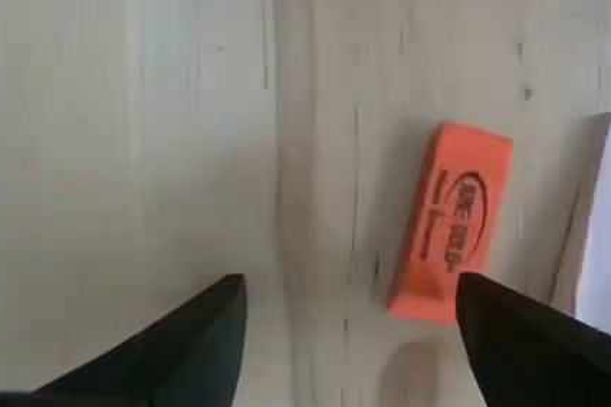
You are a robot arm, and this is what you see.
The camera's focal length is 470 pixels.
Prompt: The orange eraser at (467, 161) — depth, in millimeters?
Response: 106

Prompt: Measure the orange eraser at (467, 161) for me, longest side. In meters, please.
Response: 0.045

